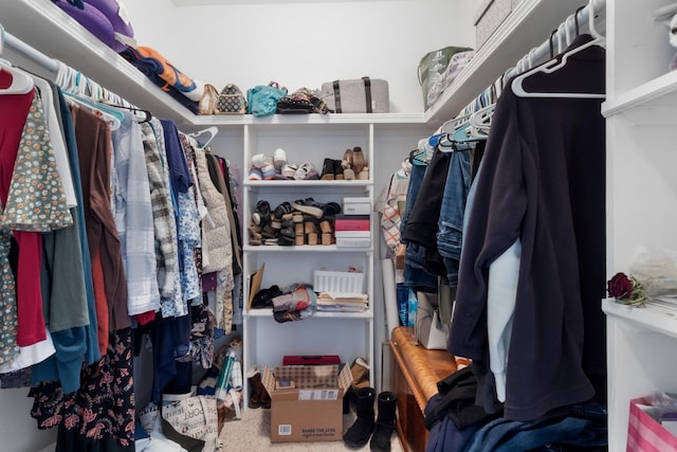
Depth comparison of the red garment seen at (102, 210) and the folded clothes pile seen at (165, 75): the farther is the folded clothes pile.
The cardboard box seen at (307, 402) is roughly 0.4 m across.
Between the red box seen at (310, 359) and the cardboard box seen at (307, 402), the lens is nearest to the cardboard box.
